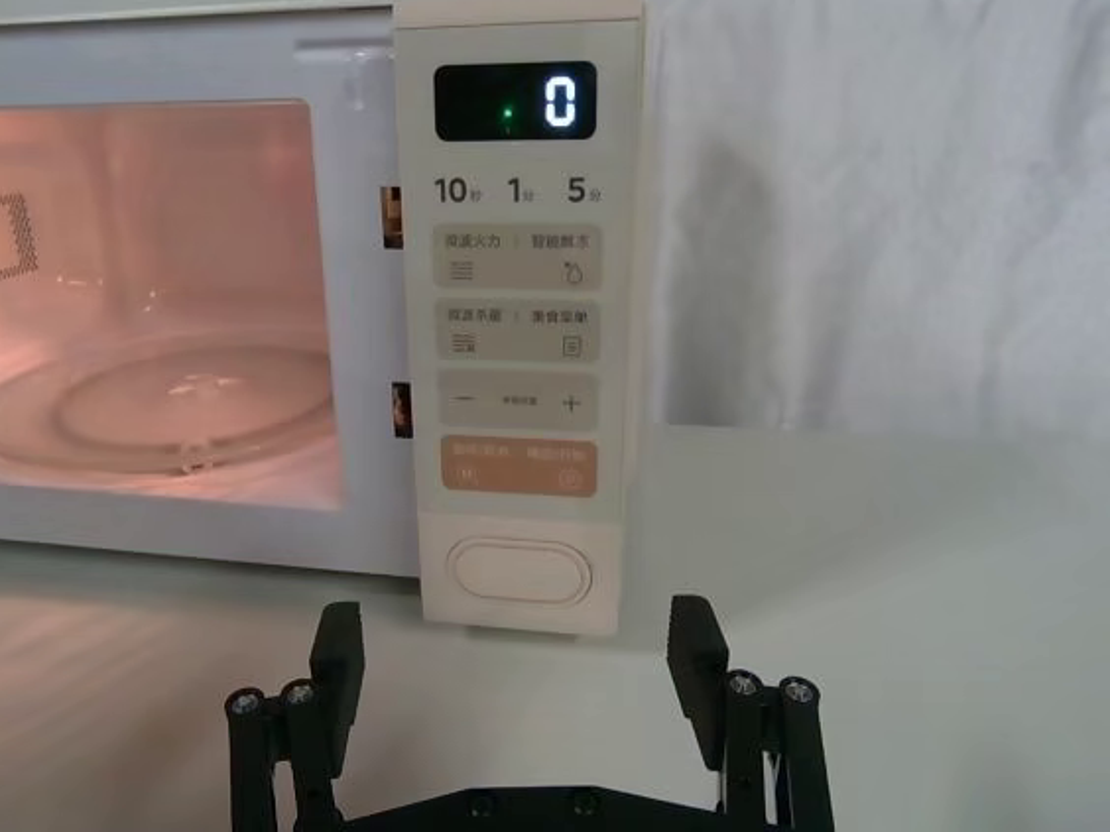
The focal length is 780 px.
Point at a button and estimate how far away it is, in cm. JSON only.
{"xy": [518, 573], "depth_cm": 30.7}
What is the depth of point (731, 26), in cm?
56.2
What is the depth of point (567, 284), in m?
0.27
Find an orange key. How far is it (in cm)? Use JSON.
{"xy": [522, 467], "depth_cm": 29.1}
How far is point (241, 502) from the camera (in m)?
0.32
